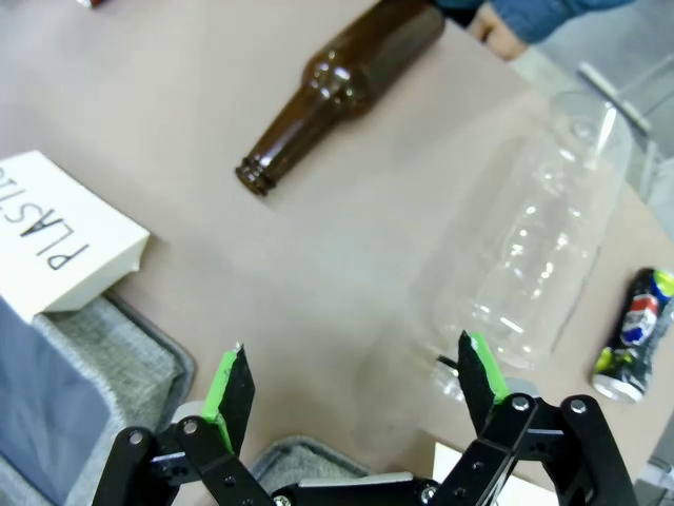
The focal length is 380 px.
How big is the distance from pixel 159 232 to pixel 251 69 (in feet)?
0.456

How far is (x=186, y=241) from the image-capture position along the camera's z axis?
24.6 centimetres

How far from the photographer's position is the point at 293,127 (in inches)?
8.75

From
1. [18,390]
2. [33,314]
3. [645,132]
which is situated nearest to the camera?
[33,314]

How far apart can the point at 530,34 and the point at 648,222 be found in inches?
9.68

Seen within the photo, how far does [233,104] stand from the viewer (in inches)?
10.16

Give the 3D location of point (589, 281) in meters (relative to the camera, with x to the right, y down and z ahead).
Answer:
(0.214, 0.019, 0.279)

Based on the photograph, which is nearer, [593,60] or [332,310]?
[332,310]

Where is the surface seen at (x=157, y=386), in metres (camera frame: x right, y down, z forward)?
(-0.098, 0.069, 0.186)

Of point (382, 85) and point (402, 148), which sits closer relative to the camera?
point (382, 85)

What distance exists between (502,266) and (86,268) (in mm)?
272

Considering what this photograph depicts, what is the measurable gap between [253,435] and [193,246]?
0.442ft

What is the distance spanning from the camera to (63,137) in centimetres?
24.1

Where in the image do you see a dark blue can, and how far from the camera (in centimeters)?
(632, 335), 24.1 centimeters

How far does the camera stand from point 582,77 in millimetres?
1335

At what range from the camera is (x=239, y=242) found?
250mm

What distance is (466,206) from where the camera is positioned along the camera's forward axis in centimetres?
27.1

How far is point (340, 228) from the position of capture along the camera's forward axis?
0.847ft
